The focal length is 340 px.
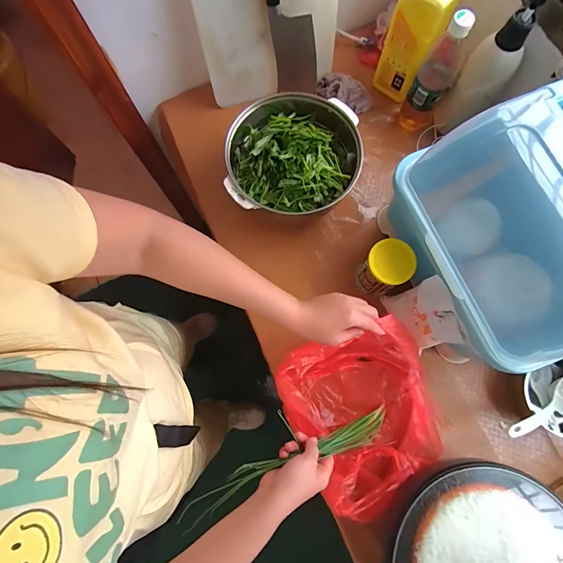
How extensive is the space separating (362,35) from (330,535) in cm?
156.6

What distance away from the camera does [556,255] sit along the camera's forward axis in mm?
538

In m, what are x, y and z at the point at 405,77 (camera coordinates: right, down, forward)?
(0.250, -0.411, 0.687)

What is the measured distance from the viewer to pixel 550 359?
0.443 m

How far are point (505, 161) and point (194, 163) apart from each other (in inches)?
24.54

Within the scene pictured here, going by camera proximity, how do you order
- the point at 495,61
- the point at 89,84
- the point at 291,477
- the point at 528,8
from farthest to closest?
the point at 89,84 → the point at 495,61 → the point at 528,8 → the point at 291,477

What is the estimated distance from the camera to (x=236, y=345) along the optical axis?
1.383 meters

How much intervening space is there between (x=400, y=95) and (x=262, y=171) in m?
0.395

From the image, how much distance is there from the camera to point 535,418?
1.789 ft

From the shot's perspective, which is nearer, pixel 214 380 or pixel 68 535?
pixel 68 535

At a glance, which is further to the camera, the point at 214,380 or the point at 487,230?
the point at 214,380

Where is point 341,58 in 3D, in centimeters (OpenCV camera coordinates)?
(14.1, -52.3, 79.8)

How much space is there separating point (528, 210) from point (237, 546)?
0.647m

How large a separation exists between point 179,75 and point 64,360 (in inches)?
32.37

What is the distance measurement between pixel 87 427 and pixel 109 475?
5.0cm

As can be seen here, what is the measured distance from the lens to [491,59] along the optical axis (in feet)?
1.862

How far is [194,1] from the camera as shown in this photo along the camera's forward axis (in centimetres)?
58.2

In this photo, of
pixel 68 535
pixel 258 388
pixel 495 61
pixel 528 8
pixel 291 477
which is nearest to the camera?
pixel 68 535

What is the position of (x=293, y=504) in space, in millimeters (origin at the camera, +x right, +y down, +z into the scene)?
(14, 271, 415)

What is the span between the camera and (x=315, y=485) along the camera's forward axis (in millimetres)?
437

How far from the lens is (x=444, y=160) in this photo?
538 mm

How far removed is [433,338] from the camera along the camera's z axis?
55.1 cm

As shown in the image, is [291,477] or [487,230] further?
[487,230]
